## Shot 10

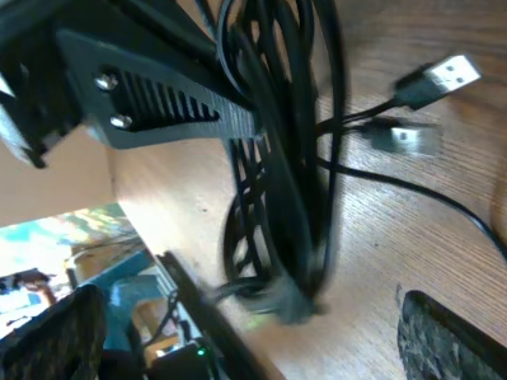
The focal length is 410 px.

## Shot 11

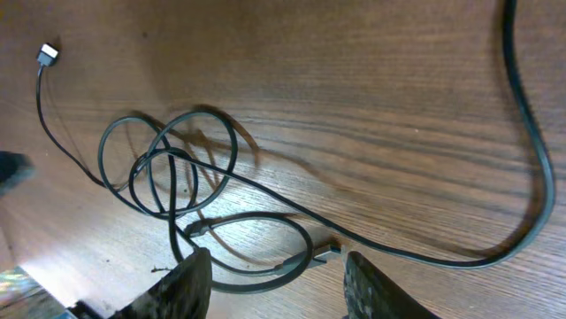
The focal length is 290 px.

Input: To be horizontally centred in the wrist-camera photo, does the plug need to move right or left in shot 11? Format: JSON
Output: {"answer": "right"}
